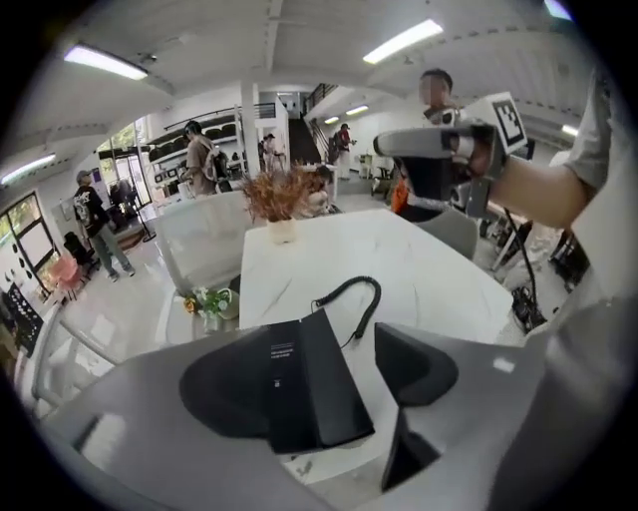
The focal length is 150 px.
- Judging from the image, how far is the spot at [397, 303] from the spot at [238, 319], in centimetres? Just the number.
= 63.9
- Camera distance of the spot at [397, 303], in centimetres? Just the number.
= 30.6
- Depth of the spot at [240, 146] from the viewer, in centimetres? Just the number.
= 206.8
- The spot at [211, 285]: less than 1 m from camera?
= yes
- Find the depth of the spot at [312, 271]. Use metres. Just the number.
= 0.398
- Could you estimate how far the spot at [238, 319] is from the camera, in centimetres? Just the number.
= 58.7
